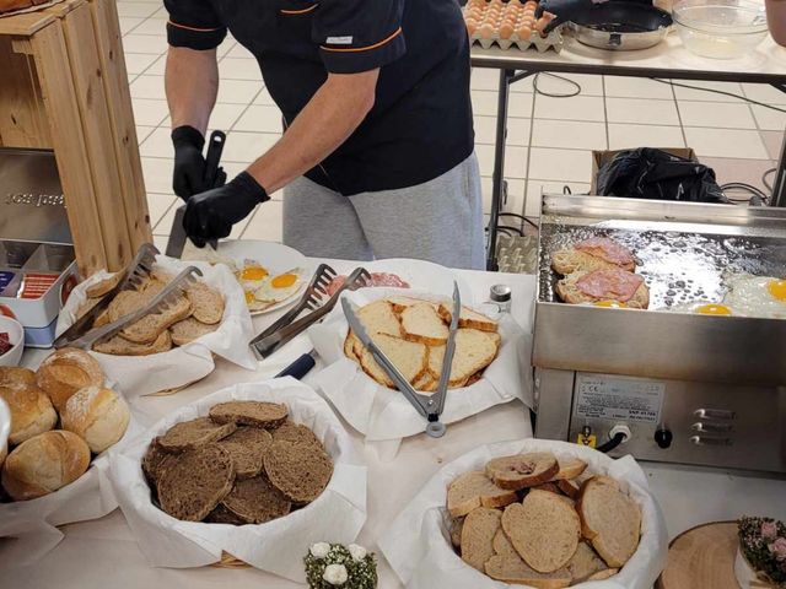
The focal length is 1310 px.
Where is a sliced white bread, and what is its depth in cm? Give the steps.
Location: (609, 519)
Opposite edges: (595, 476), (624, 563)
Apparent size = √((624 - 595)² + (563 - 476)²) = 92 px
Real size ≈ 11.1 cm
Depth = focal length · real size / apparent size = 1310 · 11.1 / 92 = 158.1 cm
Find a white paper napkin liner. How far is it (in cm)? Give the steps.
Location: (260, 538)
Opposite edges: (125, 515), (364, 474)
Apparent size = √((364 - 125)² + (515 - 474)²) = 242 px
Real size ≈ 29.7 cm
Depth = focal length · real size / apparent size = 1310 · 29.7 / 242 = 160.8 cm
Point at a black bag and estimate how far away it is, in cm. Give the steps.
Location: (658, 178)
Opposite edges: (598, 171), (720, 188)
Apparent size = √((720 - 598)² + (188 - 171)²) = 123 px
Real size ≈ 27.9 cm
Depth = focal length · real size / apparent size = 1310 · 27.9 / 123 = 297.1 cm
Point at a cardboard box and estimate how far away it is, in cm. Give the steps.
Location: (610, 155)
Opposite edges: (592, 168), (694, 151)
Apparent size = √((694 - 592)² + (168 - 151)²) = 103 px
Real size ≈ 26.6 cm
Depth = focal length · real size / apparent size = 1310 · 26.6 / 103 = 338.3 cm
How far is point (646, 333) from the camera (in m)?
1.67
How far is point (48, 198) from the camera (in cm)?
226.1
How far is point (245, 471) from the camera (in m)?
1.64
